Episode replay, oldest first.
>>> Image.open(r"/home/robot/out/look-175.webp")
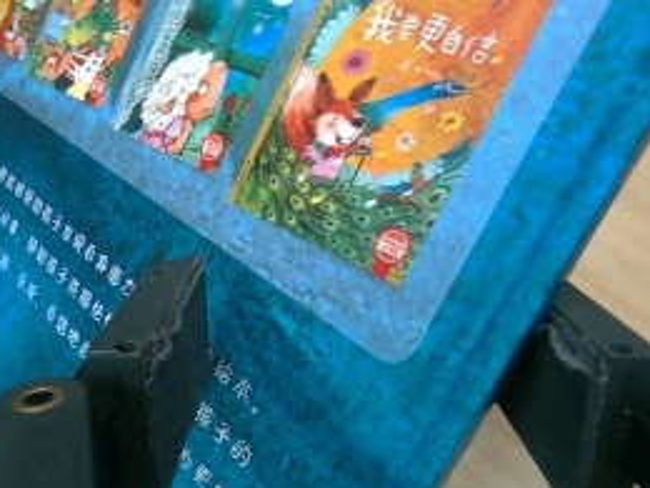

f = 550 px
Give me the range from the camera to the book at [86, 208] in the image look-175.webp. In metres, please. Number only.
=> 0.133
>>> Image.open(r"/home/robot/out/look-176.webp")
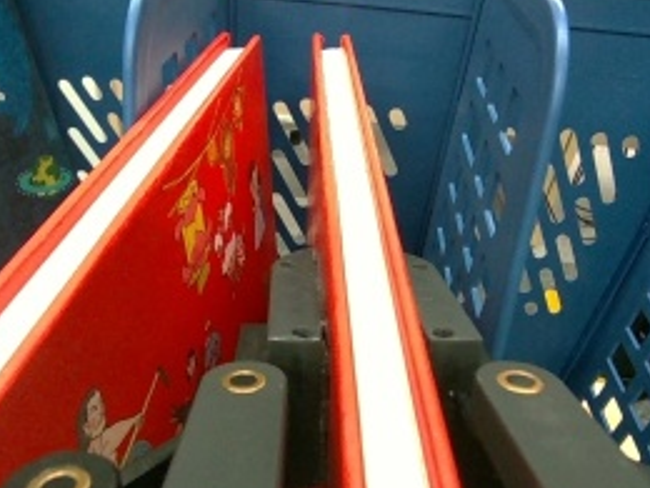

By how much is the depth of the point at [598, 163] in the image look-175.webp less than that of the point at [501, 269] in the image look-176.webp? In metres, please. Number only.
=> 0.052
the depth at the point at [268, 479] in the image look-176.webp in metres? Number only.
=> 0.053
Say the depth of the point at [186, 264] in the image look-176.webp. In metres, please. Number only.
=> 0.110
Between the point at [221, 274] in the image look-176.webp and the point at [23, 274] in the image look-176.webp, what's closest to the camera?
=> point at [23, 274] in the image look-176.webp
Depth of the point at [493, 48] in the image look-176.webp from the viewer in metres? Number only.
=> 0.152
